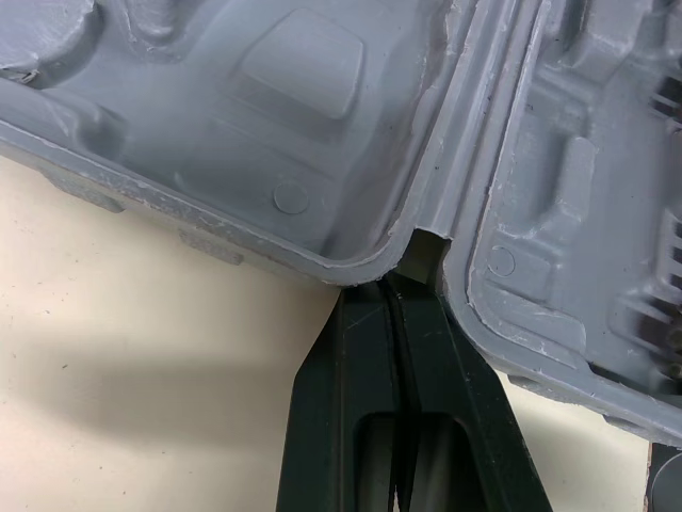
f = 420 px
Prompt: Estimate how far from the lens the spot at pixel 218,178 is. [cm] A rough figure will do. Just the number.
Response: 9

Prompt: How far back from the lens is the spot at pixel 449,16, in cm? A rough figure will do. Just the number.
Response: 10

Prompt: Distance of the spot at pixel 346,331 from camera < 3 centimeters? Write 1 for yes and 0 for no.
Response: 0

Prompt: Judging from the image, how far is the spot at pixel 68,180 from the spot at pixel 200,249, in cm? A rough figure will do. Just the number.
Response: 3

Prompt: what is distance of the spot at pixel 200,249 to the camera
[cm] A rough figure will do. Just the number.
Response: 9

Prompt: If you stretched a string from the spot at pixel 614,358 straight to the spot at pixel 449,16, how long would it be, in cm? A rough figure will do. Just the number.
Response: 9

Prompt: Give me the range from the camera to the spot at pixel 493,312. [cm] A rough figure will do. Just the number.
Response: 8

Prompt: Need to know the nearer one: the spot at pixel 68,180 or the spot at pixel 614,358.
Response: spot at pixel 68,180

